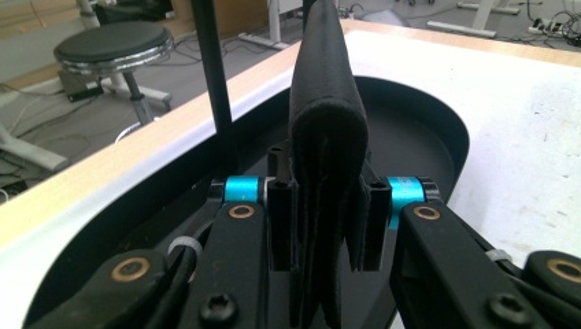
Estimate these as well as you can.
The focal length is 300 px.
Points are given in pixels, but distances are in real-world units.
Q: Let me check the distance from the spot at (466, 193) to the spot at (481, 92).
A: Just about 16.2 centimetres.
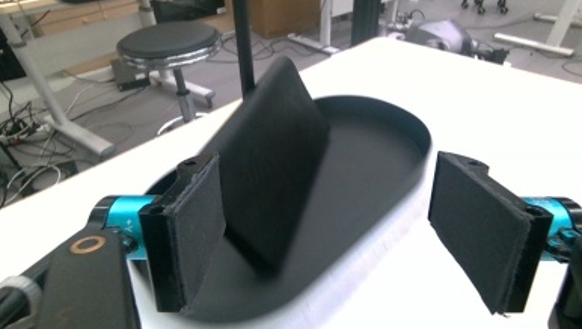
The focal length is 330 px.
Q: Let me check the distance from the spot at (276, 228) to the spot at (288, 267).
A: Just about 3.1 centimetres.
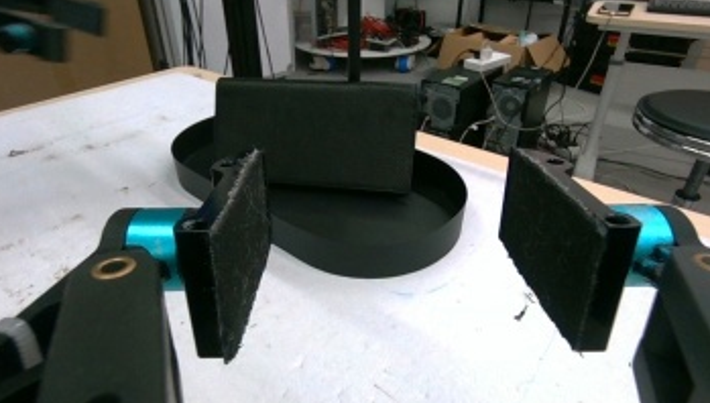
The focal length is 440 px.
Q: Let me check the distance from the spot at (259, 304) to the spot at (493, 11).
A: Just about 348.5 centimetres.
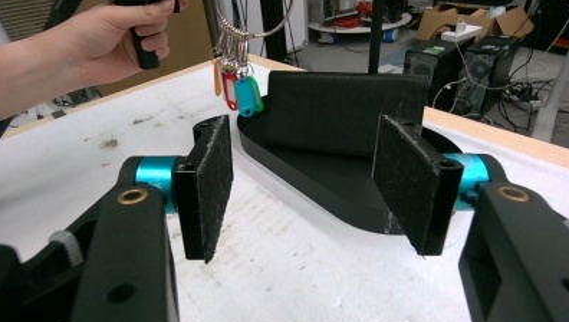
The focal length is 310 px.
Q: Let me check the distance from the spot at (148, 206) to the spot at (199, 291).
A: Just about 21.2 centimetres.
